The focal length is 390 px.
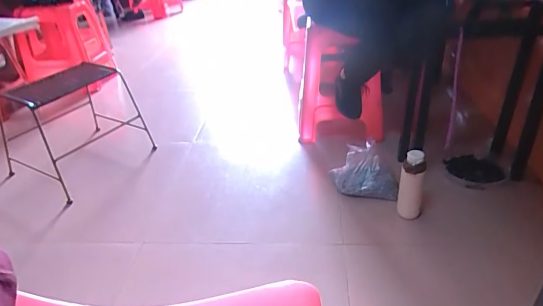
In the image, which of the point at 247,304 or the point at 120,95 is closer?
the point at 247,304

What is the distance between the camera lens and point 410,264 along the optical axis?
100.0cm

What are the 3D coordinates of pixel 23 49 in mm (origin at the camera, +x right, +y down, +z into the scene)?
(-1479, -620, 2348)

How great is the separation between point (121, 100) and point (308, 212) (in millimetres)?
1637

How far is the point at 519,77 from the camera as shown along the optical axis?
122.8cm

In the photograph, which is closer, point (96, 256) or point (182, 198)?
point (96, 256)

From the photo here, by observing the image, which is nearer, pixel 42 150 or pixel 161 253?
pixel 161 253

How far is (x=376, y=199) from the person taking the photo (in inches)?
50.19

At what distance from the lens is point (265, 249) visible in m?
1.16

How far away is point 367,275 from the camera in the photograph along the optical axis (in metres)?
1.00

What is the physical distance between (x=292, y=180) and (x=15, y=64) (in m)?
1.84

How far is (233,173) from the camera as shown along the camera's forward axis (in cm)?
147.7

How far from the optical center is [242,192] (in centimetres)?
138.7

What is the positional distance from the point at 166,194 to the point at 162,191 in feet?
0.08

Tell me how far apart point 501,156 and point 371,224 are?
614 mm

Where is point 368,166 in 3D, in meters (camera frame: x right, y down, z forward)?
(0.329, 0.047, 1.303)

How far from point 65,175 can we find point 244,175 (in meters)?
0.71

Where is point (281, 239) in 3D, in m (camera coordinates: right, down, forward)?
(0.032, 0.259, 1.158)

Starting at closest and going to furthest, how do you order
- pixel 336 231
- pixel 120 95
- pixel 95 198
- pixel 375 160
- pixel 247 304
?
1. pixel 247 304
2. pixel 336 231
3. pixel 375 160
4. pixel 95 198
5. pixel 120 95

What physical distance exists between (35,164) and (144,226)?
520mm

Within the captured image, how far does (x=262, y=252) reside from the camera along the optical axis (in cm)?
116.0

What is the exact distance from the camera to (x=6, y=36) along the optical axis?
7.576ft

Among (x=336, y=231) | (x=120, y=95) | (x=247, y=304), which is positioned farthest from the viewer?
(x=120, y=95)
